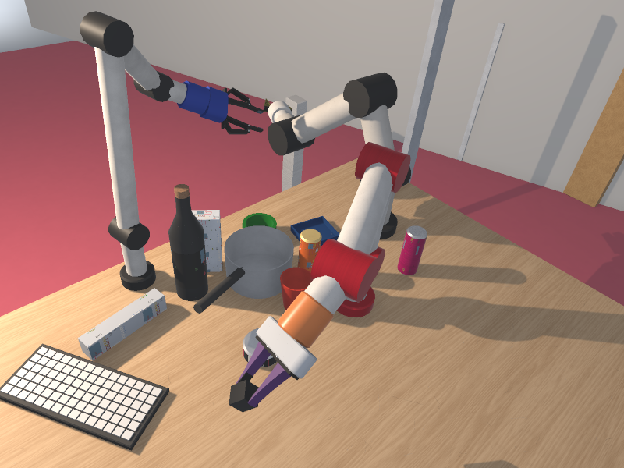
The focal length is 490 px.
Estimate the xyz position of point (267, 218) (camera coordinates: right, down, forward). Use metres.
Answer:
(-0.124, -0.045, 1.376)

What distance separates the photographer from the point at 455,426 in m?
0.974

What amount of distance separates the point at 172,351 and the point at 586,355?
94.3 cm

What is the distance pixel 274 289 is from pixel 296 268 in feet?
0.269

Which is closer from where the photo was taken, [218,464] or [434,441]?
[218,464]

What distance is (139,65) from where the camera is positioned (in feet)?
3.202

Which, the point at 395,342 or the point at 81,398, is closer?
the point at 81,398

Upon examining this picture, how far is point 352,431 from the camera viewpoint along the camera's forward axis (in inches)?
37.35

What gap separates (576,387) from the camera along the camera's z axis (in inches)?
42.07

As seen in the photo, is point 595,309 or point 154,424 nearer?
point 154,424

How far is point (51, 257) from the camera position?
255.0 centimetres

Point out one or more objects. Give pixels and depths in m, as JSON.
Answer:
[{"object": "pot", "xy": [256, 257], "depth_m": 1.306}, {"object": "block", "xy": [242, 395], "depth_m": 0.770}, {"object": "can", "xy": [412, 249], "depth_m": 1.241}, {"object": "keyboard", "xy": [84, 395], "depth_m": 0.944}]

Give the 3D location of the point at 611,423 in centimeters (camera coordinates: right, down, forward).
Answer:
(61.4, 39.0, 100.6)

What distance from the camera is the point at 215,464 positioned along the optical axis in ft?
2.887

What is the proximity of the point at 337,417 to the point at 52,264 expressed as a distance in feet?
6.824

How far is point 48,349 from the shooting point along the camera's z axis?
1.023 m

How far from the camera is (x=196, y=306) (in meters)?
1.006

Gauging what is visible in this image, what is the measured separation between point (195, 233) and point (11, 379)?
45.3 cm
